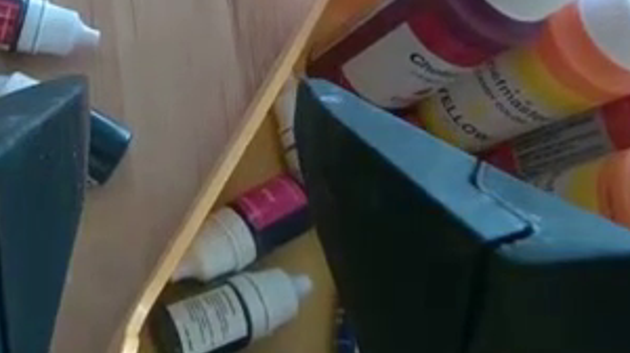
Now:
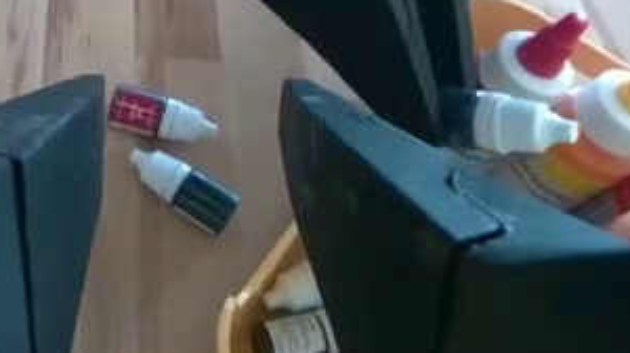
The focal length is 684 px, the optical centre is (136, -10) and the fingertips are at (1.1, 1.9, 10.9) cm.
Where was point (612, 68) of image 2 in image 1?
out of view
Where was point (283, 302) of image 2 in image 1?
[190, 272]
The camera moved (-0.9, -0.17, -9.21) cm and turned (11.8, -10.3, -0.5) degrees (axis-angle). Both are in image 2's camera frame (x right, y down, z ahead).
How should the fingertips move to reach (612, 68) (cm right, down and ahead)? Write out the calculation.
In image 1: out of view, so can't triangulate
Depth ≈ 26.7 cm
Right of the camera ≈ 18.8 cm
Down from the camera ≈ 3.1 cm
From the fingertips = (right, down, depth) - fingertips = (18.8, 3.1, 26.7) - (1.1, 1.9, 10.9) = (17.7, 1.2, 15.8) cm
Between the fingers? no
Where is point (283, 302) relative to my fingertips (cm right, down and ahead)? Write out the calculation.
In image 1: (190, 272)
Lens distortion: small
Corrected for the turn = (190, 272) rotated by (-11.8, 10.3, 0.5) degrees = (328, 470)
Shift in y = 470 - 302 = 168 px
Pixels from centre = 470 - (-10) = 480 px
Depth = (focal length × move down - pixels from centre × move ahead) / shift = (684 × (-0.17) - 480 × (-9.21)) / 168 = (-116.28 - (-4420.8)) / 168 = 4304.52 / 168 = 25.6 cm
Right of the camera = (x - centre x) × depth / focal length = (283 - 136) × 25.6 / 684 = 5.5 cm
Down from the camera = (y - centre y) × depth / focal length = (302 - (-10)) × 25.6 / 684 = 11.7 cm
From the fingertips = (right, down, depth) - fingertips = (5.5, 11.7, 25.6) - (1.1, 1.9, 10.9) = (4.4, 9.8, 14.7) cm
Between the fingers? no
